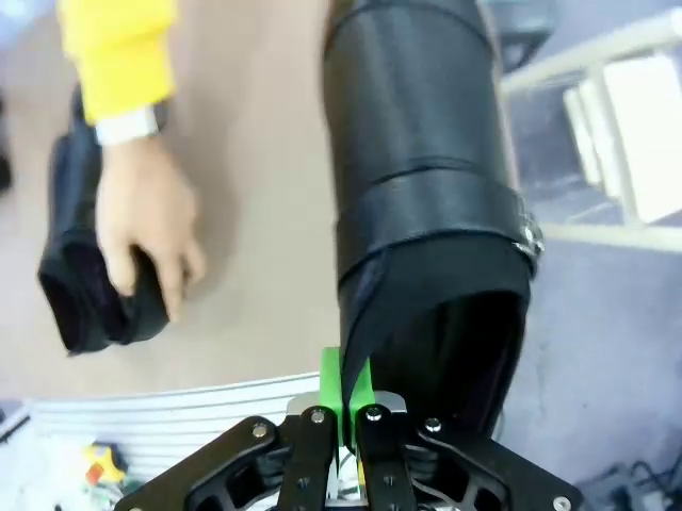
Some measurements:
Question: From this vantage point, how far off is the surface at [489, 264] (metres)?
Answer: roughly 0.103 m

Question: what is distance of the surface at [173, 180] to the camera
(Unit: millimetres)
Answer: roughly 311 mm

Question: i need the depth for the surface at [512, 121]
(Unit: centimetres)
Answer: roughly 116.5 cm

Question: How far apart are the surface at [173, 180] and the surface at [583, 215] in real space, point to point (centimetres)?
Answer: roughly 137.2 cm

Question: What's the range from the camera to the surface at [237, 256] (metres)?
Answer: roughly 0.423 m

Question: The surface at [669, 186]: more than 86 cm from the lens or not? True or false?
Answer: false

